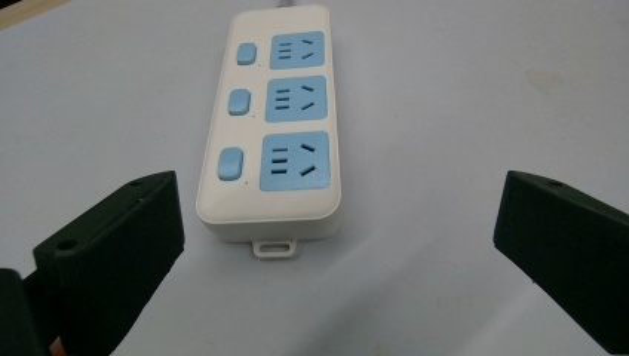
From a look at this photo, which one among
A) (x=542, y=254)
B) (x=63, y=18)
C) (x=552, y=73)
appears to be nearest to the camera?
(x=542, y=254)

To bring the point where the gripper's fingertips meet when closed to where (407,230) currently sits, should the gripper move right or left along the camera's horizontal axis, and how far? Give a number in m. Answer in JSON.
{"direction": "right", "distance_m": 0.039}

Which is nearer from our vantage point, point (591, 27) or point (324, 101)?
point (324, 101)

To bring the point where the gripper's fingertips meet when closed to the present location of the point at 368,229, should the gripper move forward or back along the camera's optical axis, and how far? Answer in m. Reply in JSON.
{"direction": "forward", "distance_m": 0.057}

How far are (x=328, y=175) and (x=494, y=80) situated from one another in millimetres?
143

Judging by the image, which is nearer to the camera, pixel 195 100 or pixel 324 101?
pixel 324 101

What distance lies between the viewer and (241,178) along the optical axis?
0.16m

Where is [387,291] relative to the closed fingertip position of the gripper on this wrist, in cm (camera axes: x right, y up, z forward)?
(2.5, -4.7, 4.0)

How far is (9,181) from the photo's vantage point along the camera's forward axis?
0.688 feet

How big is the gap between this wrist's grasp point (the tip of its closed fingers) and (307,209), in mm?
36

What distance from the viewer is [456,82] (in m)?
0.22

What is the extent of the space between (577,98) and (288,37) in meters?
0.19

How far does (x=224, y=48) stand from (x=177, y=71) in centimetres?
4.2

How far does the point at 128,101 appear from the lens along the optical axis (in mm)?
238

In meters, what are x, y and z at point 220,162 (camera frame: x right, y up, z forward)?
(-0.048, 0.008, 0.162)

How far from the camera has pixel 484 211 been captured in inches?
6.66

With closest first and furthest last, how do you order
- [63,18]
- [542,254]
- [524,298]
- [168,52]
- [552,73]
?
[542,254] < [524,298] < [552,73] < [168,52] < [63,18]

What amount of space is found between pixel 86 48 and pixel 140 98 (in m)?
0.10

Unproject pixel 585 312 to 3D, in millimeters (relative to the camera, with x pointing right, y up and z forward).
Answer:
(59, -29, 70)

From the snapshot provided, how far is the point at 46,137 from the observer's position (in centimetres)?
22.7

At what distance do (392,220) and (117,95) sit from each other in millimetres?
220

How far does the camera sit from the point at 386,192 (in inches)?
7.09

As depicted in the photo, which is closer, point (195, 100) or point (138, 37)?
point (195, 100)

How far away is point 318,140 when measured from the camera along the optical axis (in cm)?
16.5

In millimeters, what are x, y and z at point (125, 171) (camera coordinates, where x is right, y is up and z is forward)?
(-121, 4, 205)

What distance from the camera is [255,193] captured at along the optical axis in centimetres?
15.3

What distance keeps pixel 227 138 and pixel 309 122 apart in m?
0.04
